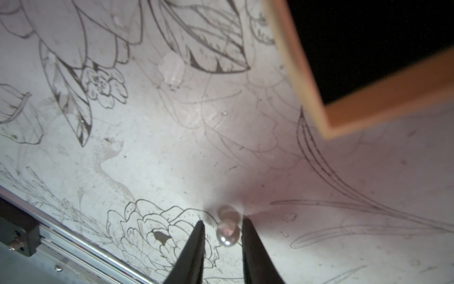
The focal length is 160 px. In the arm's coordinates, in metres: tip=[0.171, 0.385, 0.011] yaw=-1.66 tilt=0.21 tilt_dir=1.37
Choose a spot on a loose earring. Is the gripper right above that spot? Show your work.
Loose earring: pixel (228, 235)
Where the gripper would land: (224, 230)
Gap right in the image ≈ 0.003 m
Gap up in the image ≈ -0.002 m
Image right, in the arm's axes = (cos(yaw), sin(yaw)) = (cos(-1.66), sin(-1.66)) = (-0.089, -0.996)
Image up, in the arm's axes = (-sin(yaw), cos(yaw)) = (0.996, -0.089)
Move = gap right · image right + gap up · image up = 0.003 · (-0.089, -0.996) + (-0.002) · (0.996, -0.089) = (-0.002, -0.003) m
Target = tip + move = (0.171, 0.385) + (-0.002, -0.003) = (0.169, 0.382) m
Distance to move = √((-0.002)² + (-0.003)²) = 0.004 m
Lined up (within 0.02 m)? 0.004 < 0.02, so yes
